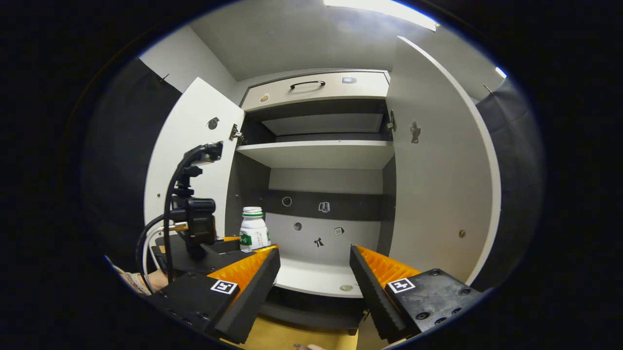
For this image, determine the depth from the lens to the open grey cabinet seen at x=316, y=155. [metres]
0.478 m.
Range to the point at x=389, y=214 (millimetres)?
Estimated at 409 mm.
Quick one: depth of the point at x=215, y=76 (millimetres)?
Estimated at 1062 mm.
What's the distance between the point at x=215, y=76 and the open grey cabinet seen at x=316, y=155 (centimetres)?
Roughly 167.7 cm.
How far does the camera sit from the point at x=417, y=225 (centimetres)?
Approximately 17.8 cm.
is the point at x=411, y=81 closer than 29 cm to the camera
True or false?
True.
